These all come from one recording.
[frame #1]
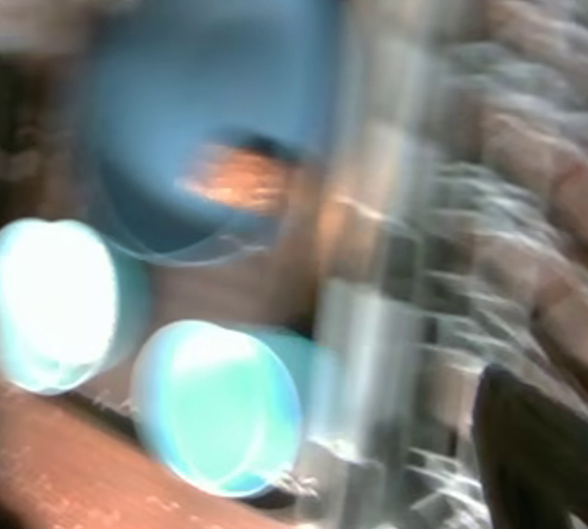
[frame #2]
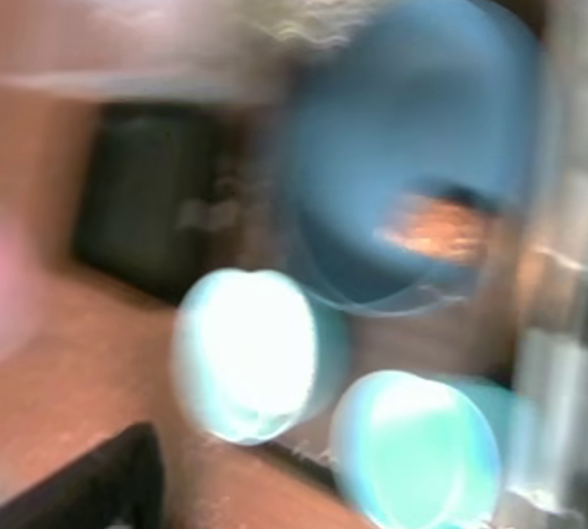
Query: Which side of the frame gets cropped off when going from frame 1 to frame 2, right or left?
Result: right
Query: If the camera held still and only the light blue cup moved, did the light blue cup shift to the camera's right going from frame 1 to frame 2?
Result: yes
